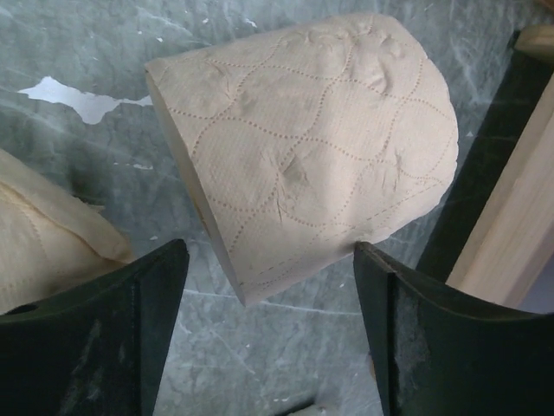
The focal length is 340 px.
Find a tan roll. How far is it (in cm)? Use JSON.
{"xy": [310, 133], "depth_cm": 11.7}
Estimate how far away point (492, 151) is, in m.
0.365
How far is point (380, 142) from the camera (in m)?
0.127
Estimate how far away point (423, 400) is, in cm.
8.4
